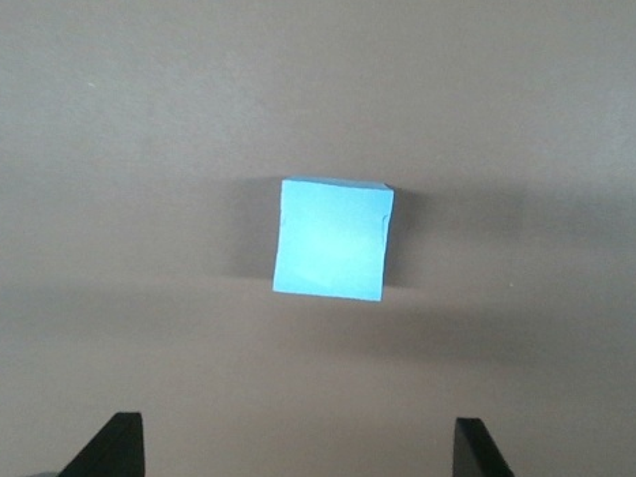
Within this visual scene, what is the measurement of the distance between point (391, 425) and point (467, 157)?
0.619 ft

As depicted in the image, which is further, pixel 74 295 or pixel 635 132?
pixel 74 295

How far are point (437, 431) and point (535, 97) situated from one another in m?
0.231

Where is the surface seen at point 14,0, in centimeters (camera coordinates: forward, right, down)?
(33.4, -18.9, -14.8)

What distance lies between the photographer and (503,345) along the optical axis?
1.149 ft

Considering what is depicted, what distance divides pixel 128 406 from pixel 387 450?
0.183 meters

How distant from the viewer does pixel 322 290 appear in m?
0.288

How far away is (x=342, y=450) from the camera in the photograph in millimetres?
365

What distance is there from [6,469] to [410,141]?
36.5cm

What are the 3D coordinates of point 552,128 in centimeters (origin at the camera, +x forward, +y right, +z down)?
(33.0, 14.8, -6.9)

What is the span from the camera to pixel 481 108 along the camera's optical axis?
330mm

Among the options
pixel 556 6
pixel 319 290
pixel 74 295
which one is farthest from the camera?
pixel 74 295

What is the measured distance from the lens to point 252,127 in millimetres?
338

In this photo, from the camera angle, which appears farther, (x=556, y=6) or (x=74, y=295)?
(x=74, y=295)

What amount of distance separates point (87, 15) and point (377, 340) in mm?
277

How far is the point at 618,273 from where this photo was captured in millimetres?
340

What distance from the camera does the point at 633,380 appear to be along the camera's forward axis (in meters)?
0.350

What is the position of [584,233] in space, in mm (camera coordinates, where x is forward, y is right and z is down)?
(338, 174, -3)

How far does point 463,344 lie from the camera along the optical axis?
35.1 cm

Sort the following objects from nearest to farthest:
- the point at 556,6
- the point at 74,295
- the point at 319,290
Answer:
the point at 319,290
the point at 556,6
the point at 74,295

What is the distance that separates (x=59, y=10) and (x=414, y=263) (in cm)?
27.5

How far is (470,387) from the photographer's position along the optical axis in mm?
355
